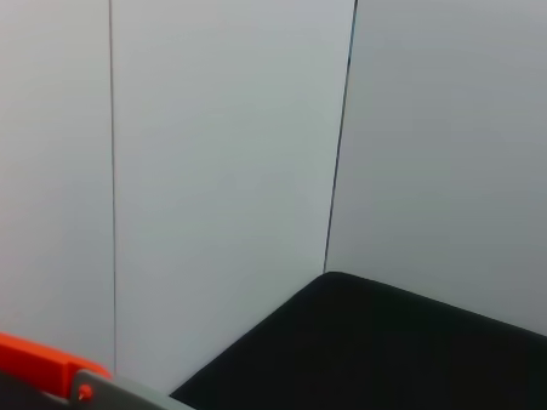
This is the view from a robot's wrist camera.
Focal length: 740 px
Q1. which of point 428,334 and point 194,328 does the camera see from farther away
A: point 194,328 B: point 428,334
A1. B

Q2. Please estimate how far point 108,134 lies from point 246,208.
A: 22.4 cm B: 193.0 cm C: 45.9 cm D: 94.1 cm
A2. A

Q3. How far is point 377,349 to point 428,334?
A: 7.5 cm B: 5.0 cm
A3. A

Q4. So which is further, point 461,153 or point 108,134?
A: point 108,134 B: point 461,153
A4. B

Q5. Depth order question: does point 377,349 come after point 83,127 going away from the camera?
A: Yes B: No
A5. A

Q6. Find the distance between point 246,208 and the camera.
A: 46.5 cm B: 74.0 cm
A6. B

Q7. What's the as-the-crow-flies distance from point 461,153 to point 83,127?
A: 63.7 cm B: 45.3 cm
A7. B

